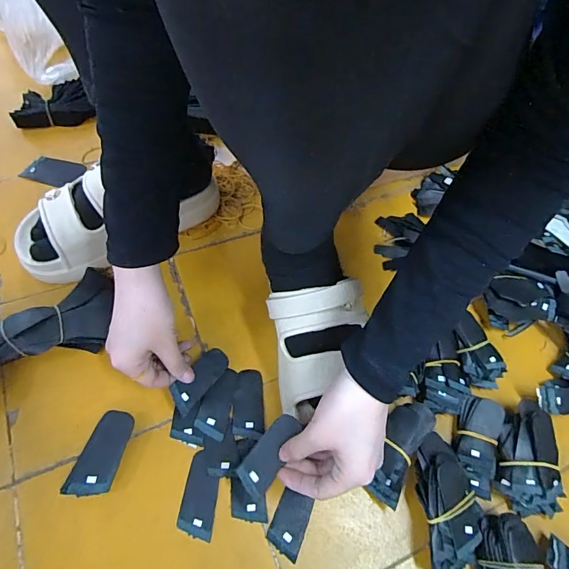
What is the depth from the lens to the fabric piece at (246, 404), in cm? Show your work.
Edges: (248, 369), (248, 438)
Real size across the line of sight ≈ 7.4 cm
Apparent size = 438 - 369 = 69 px
Focal length ≈ 400 px
Depth = focal length * real size / apparent size = 400 * 7.4 / 69 = 42.9 cm
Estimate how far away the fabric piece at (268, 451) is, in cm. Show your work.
Edges: (293, 416), (245, 489)
Real size across the line of sight ≈ 7.8 cm
Apparent size = sqrt((293 - 245)^2 + (489 - 416)^2) = 87 px
Depth = focal length * real size / apparent size = 400 * 7.8 / 87 = 35.9 cm
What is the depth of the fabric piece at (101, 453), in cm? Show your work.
Edges: (127, 412), (80, 497)
Real size across the line of sight ≈ 9.3 cm
Apparent size = sqrt((127 - 80)^2 + (497 - 412)^2) = 97 px
Depth = focal length * real size / apparent size = 400 * 9.3 / 97 = 38.4 cm
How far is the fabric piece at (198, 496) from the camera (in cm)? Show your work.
Edges: (204, 451), (188, 535)
Real size across the line of sight ≈ 8.2 cm
Apparent size = sqrt((204 - 188)^2 + (535 - 451)^2) = 86 px
Depth = focal length * real size / apparent size = 400 * 8.2 / 86 = 38.1 cm
